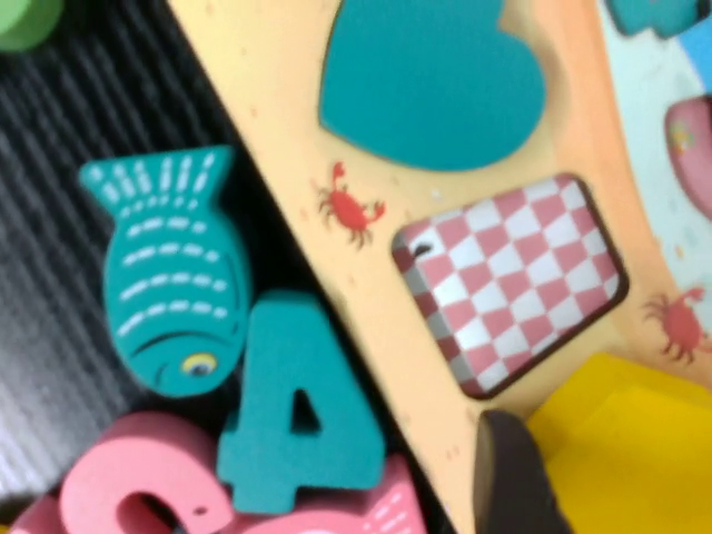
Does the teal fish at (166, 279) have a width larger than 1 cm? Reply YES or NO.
YES

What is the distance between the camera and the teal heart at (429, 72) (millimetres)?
105 mm

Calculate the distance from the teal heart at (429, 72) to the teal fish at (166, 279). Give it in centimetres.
5.2 cm

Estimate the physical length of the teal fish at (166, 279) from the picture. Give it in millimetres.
39 mm

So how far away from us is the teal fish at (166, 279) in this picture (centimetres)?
10.5 cm

